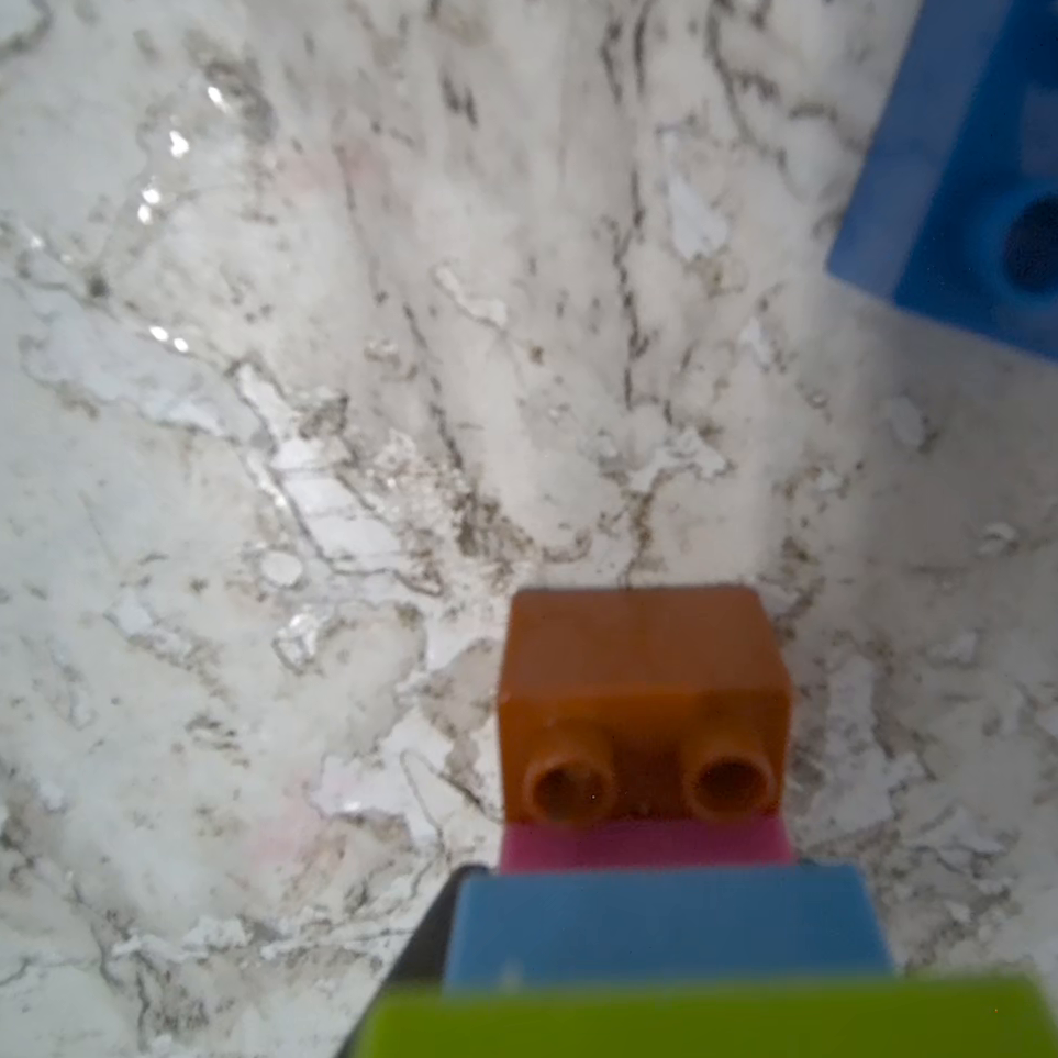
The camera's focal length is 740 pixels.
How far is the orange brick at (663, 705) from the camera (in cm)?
7.9
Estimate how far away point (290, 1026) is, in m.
0.121
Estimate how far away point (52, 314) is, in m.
0.078
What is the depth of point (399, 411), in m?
0.084
